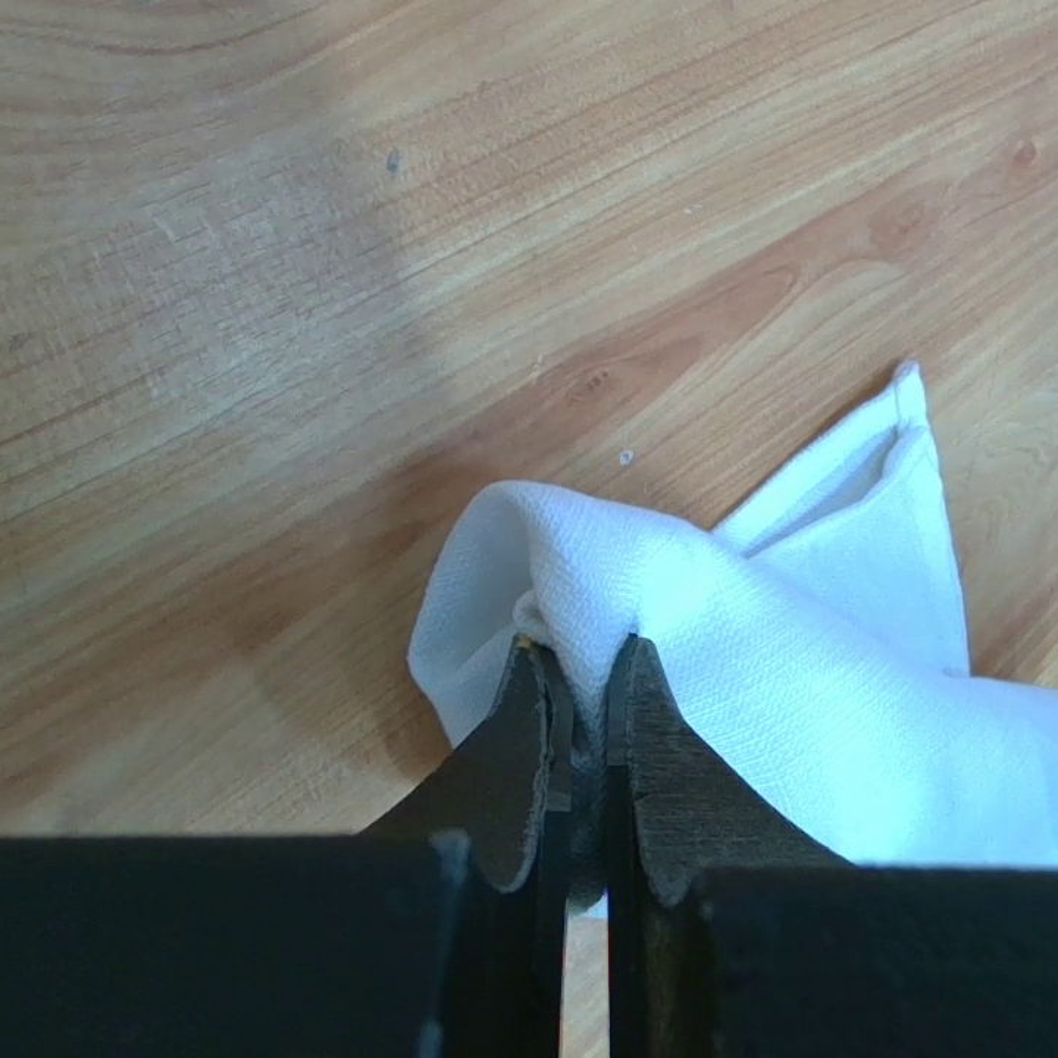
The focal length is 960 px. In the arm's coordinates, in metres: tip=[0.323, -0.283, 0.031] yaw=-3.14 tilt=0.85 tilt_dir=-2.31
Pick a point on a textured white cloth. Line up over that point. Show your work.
Textured white cloth: at (927, 766)
Going straight down, the gripper lands at: (513, 615)
Gap right in the picture: about 0.071 m
Gap up in the picture: about -0.035 m
Picture right, in the arm's axes = (cos(yaw), sin(yaw)) = (cos(-3.14), sin(-3.14)) = (-1.000, -0.002)
Picture up, in the arm's axes = (-sin(yaw), cos(yaw)) = (0.002, -1.000)
Move = gap right * picture right + gap up * picture up = 0.071 * (-1.000, -0.002) + (-0.035) * (0.002, -1.000) = (-0.071, 0.035) m
New position = tip + move = (0.323, -0.283) + (-0.071, 0.035) = (0.252, -0.248) m
Length of the move = sqrt((-0.071)^2 + 0.035^2) = 0.079 m
Lined up to begin with (within 0.02 m)? 0.079 >= 0.02, so no
